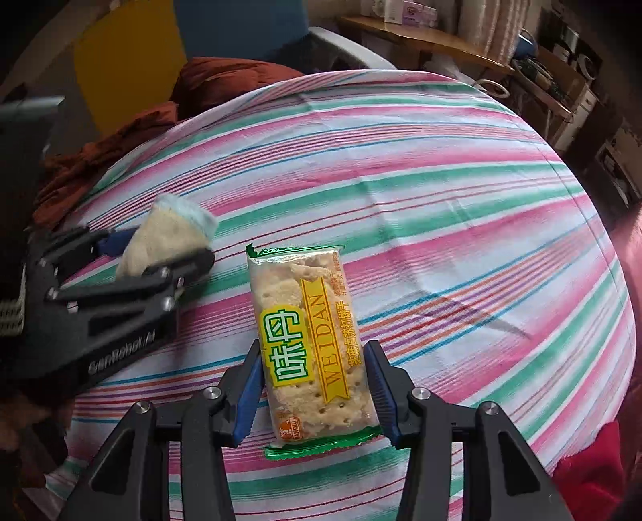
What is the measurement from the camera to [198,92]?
32.3 cm

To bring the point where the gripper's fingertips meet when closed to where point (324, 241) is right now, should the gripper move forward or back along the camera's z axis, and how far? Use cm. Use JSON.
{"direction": "forward", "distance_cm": 3.8}

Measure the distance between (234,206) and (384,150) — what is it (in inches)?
5.70

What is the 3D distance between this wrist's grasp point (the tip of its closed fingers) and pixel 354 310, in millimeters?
35

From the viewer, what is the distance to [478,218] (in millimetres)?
171

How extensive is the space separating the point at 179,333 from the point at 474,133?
1.216 feet

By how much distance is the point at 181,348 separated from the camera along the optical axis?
0.142 metres

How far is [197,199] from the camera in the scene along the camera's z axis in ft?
0.617

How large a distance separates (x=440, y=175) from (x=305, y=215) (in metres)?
0.130

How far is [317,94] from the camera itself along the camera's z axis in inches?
9.57

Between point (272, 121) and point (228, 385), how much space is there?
255 mm

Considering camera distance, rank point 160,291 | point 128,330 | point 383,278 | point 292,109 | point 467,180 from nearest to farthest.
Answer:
point 128,330 < point 160,291 < point 383,278 < point 467,180 < point 292,109

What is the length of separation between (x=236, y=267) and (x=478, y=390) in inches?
7.23

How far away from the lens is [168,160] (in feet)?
0.700

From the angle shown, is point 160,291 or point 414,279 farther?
point 414,279

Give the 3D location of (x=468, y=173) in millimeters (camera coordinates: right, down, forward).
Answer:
(151, -105, 191)

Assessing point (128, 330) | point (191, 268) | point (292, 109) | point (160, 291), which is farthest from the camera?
point (292, 109)

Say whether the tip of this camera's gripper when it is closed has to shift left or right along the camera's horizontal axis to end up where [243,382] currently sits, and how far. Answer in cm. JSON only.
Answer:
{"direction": "left", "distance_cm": 2.8}

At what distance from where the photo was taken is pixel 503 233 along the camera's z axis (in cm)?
16.5

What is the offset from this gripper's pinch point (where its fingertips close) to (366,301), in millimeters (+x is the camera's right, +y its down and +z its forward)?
(31, -23, 21)

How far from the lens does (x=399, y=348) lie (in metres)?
0.138

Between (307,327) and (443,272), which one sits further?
(443,272)

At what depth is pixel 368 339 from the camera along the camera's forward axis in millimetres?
141

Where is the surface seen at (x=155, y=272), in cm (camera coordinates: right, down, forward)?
(-8.7, -0.4, 11.5)

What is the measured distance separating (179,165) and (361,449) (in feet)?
0.943

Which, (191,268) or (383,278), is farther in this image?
(383,278)

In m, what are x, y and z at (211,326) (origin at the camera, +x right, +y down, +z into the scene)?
(-0.067, 0.030, 0.148)
